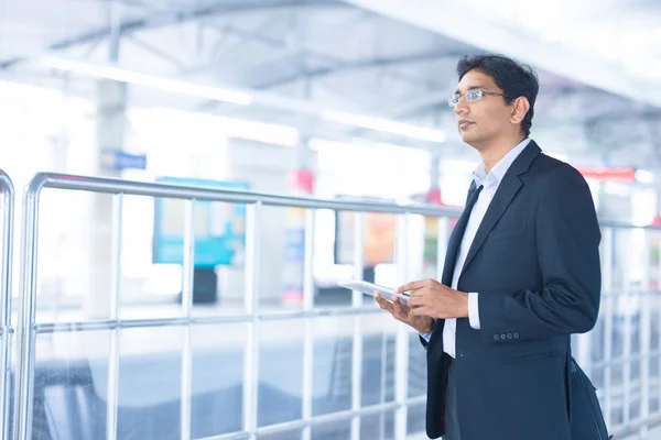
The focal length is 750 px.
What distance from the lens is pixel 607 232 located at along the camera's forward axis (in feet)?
14.4

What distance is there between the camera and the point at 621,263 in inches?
180

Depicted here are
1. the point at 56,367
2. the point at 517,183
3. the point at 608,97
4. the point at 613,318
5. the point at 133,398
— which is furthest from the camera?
the point at 608,97

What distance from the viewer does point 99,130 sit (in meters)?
12.6

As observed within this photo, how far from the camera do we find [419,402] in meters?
3.35

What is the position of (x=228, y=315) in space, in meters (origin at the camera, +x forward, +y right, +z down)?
(2.53, -0.34, 0.32)

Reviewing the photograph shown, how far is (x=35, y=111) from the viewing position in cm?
1272

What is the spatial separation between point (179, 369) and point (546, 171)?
21.8 feet

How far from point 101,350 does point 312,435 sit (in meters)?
1.72

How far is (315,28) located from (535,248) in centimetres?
1302

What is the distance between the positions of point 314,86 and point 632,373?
412 inches

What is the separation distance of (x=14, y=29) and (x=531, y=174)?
39.1 feet

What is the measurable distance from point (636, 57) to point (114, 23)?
29.8ft

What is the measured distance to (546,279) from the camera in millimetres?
1689

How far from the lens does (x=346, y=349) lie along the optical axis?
841cm

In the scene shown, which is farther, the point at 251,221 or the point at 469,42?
the point at 469,42

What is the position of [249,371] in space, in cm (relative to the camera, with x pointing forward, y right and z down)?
(265, -28, 53)

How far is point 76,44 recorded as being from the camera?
41.8 feet

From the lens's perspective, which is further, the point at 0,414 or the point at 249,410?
the point at 249,410

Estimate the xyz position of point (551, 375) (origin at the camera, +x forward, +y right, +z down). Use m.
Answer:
(1.79, 0.52, 0.37)

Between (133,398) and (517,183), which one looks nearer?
(517,183)

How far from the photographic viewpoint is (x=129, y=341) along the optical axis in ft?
34.3

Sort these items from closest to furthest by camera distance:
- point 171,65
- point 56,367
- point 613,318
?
point 56,367 → point 613,318 → point 171,65
